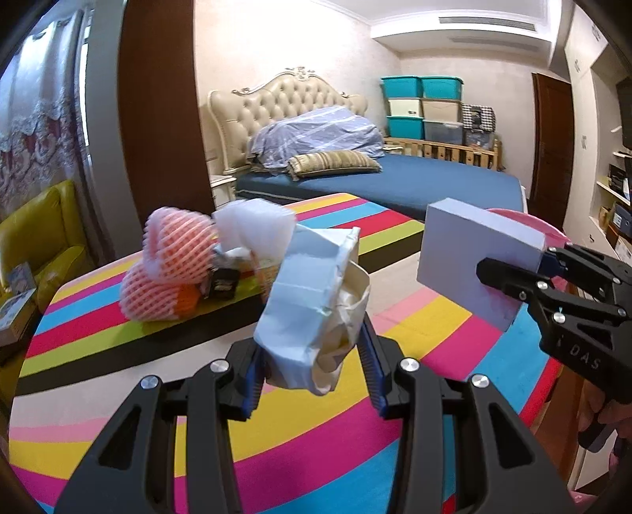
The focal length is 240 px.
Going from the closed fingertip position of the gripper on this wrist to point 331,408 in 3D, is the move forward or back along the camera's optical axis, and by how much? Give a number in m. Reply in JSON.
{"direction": "forward", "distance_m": 0.029}

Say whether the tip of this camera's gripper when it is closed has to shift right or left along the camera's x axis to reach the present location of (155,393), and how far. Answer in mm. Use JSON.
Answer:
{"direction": "left", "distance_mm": 50}

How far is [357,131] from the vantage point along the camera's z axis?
1.89 meters

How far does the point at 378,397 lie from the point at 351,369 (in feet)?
0.42

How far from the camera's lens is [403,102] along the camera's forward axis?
278.1cm

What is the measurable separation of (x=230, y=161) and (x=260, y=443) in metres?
2.07

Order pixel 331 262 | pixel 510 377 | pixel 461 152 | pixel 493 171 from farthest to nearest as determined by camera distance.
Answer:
pixel 461 152, pixel 493 171, pixel 510 377, pixel 331 262

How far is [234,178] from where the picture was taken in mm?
1628

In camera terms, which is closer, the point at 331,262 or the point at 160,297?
the point at 331,262

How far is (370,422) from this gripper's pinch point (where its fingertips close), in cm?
9.3

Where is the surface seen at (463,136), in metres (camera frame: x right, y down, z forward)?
(1.911, -1.604, 2.444)

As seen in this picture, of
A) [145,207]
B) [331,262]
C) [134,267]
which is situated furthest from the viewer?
[145,207]

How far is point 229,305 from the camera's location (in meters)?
0.28

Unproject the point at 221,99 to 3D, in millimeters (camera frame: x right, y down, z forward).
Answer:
(-755, -1277, 1522)

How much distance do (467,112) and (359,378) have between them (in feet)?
11.13

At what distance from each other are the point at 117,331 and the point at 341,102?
2.93 meters

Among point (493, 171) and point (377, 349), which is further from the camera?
point (493, 171)

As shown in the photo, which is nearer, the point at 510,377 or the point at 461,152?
the point at 510,377

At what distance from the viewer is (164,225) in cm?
20.7

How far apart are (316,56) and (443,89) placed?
5.483ft

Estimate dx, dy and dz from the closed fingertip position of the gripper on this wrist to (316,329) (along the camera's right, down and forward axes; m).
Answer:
(0.000, -0.012, -0.051)

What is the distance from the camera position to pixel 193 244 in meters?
0.23

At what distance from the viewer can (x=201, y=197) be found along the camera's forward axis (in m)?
0.74

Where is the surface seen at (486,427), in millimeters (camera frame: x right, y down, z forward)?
(46, 45, 42)

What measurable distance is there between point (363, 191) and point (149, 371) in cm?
108.8

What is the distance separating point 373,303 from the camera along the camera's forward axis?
10.17 inches

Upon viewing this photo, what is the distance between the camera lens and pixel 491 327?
200 mm
